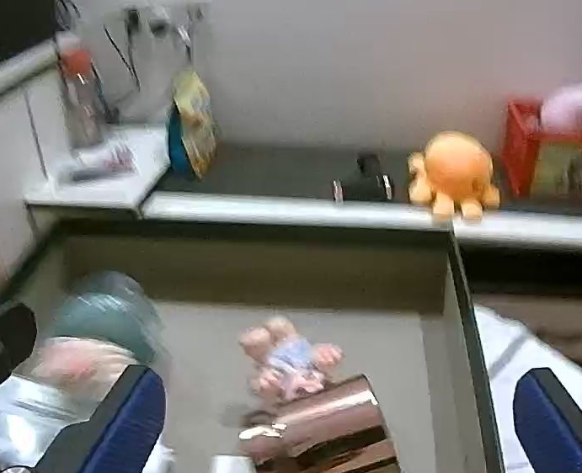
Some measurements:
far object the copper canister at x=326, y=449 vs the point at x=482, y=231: The point at x=482, y=231
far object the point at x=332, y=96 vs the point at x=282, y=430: The point at x=332, y=96
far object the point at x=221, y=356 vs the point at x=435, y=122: The point at x=435, y=122
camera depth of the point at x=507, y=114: 1181 mm
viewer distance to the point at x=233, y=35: 1199 mm
